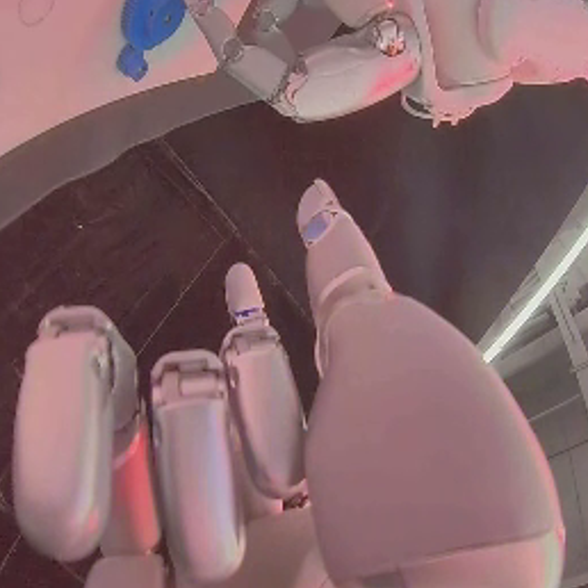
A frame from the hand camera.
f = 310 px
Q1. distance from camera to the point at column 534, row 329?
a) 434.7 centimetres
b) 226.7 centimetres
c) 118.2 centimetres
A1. b

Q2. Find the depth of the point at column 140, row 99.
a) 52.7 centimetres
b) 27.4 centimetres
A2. b

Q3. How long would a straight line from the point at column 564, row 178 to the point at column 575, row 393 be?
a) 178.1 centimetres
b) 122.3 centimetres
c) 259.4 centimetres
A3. a

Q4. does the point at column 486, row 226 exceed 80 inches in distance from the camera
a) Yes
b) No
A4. b

